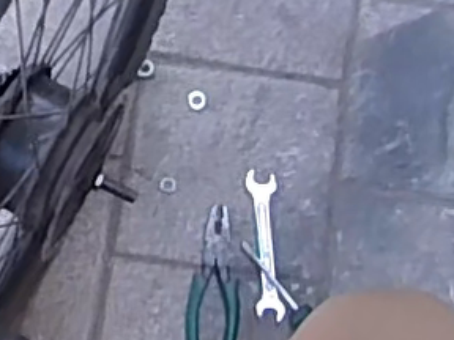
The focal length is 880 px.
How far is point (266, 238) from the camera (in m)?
1.028
